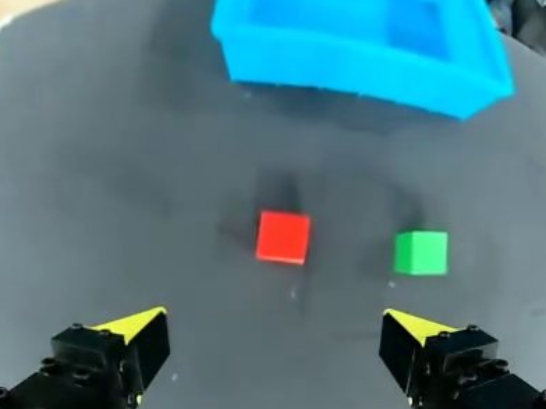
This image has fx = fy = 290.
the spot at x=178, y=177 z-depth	22 centimetres
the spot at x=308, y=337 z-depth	20 centimetres
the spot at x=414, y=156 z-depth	22 centimetres
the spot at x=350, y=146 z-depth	22 centimetres
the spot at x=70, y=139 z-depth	22 centimetres
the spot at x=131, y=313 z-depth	20 centimetres
